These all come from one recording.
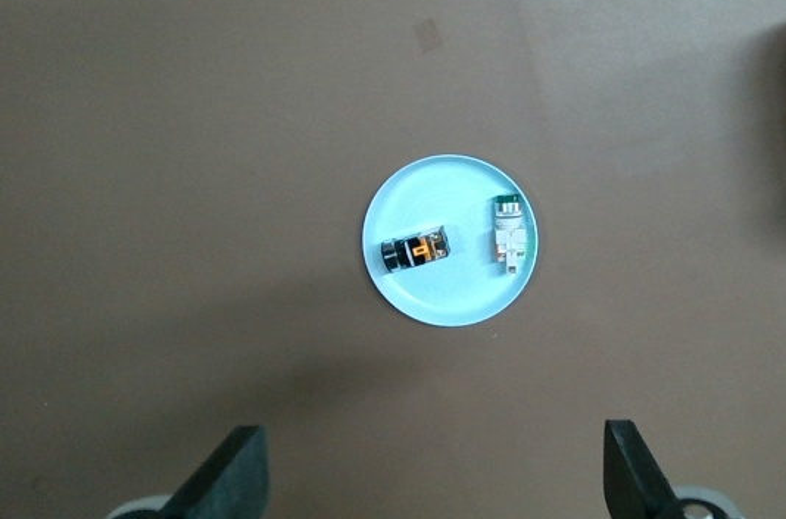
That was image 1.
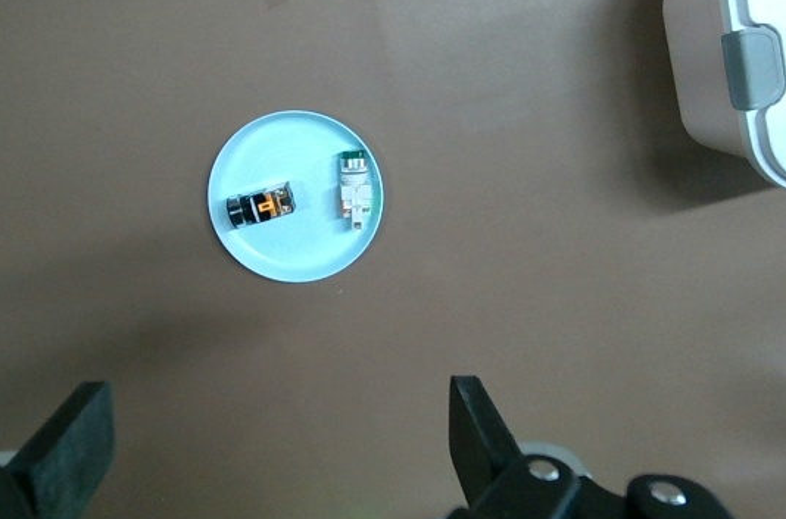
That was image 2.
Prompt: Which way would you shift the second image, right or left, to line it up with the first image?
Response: Right

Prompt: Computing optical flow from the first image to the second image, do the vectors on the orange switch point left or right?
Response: Left

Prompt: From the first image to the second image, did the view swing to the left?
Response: No

